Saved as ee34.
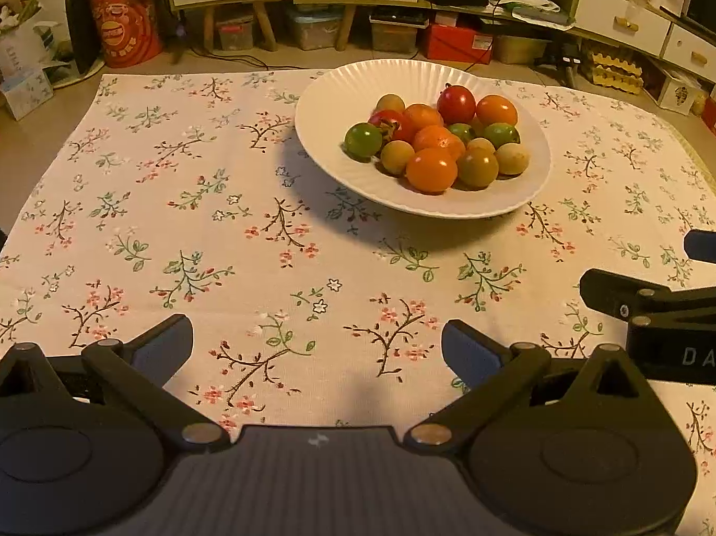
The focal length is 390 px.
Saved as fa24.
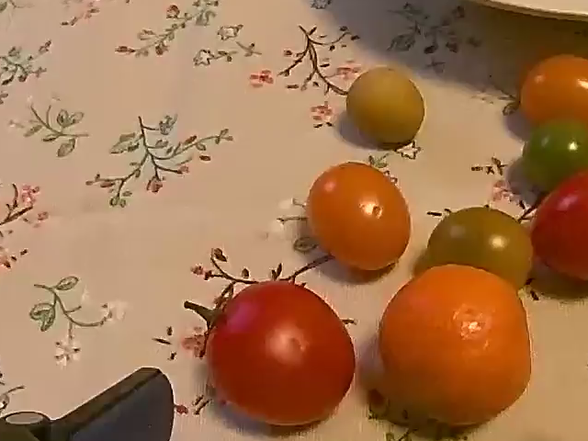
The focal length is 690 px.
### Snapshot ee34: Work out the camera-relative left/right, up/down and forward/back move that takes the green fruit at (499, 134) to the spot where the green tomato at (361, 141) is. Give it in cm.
11.1 left / 1.1 down / 0.1 forward

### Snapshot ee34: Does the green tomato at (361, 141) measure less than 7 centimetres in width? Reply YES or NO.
YES

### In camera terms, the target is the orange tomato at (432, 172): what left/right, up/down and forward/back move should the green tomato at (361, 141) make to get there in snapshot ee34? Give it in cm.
4.5 right / 2.6 down / 2.5 back

